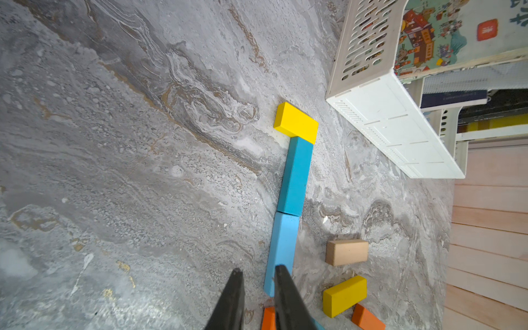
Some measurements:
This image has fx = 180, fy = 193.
(1) how far forward must the claw go to be level with the tan block at <347, 251>
A. 10 inches
B. 20 inches
C. 5 inches
D. 3 inches
Solution: C.
(2) Compute the lateral displacement of the orange block at <363, 319> from the center of the fingertips.
A. right by 7 inches
B. left by 7 inches
Solution: A.
